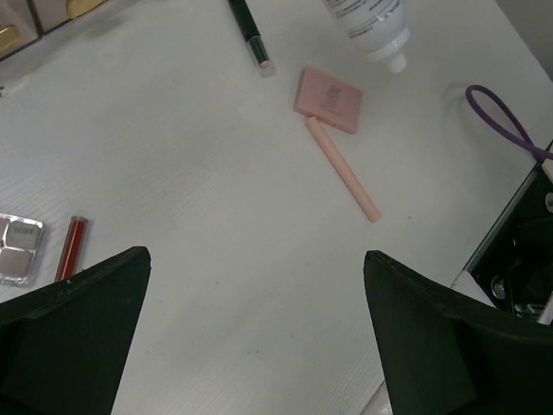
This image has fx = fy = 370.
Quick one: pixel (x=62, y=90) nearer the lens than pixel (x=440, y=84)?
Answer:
Yes.
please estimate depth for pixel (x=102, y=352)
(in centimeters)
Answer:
10.8cm or so.
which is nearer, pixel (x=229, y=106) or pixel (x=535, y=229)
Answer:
Pixel (x=229, y=106) is nearer.
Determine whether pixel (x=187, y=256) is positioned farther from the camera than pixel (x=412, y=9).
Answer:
No.
